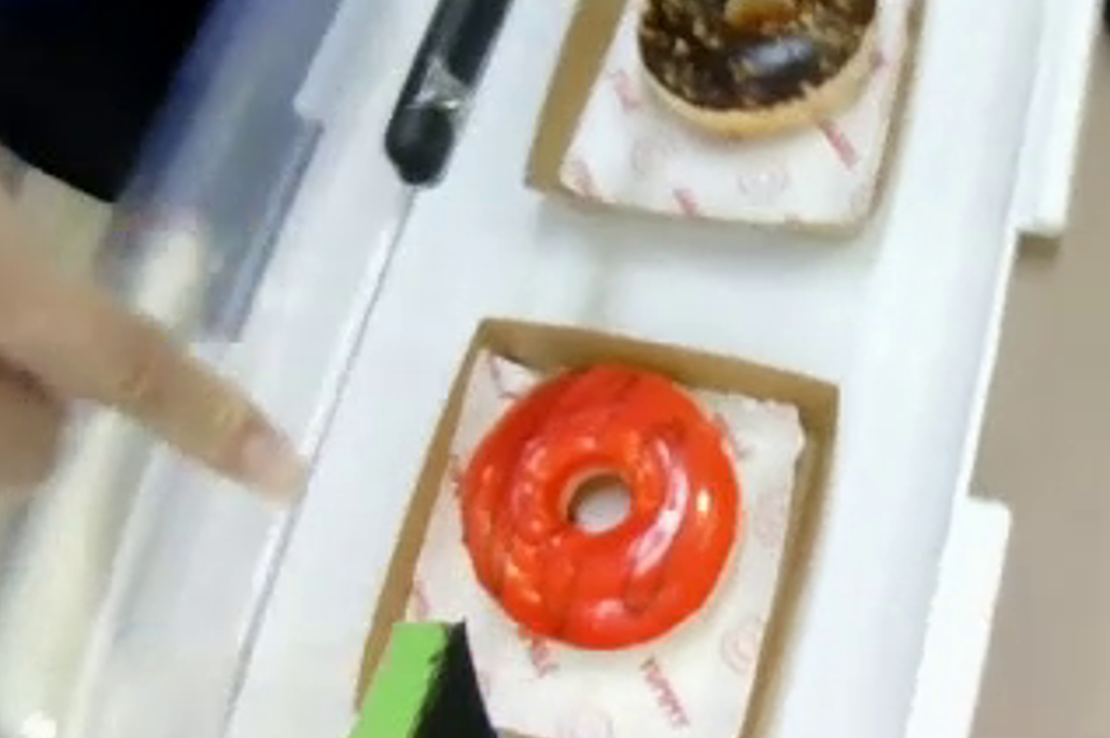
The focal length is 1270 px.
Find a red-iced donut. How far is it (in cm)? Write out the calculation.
Location: (614, 589)
Edge pixels: (504, 608), (702, 410)
Size in the image = √((702 − 504)² + (608 − 410)²) = 280 px
Physical size ≈ 9.0 cm
Depth = focal length × physical size / size in the image = 1270 × 9.0 / 280 = 40.8 cm
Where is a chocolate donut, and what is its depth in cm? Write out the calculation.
Location: (754, 36)
Edge pixels: (639, 26), (873, 26)
Size in the image = 873 − 639 = 234 px
Physical size ≈ 8.9 cm
Depth = focal length × physical size / size in the image = 1270 × 8.9 / 234 = 48.3 cm
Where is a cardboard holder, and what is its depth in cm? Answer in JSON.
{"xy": [544, 351], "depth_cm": 43.3}
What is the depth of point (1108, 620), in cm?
38.7
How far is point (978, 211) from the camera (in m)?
0.451
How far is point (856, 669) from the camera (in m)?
0.390
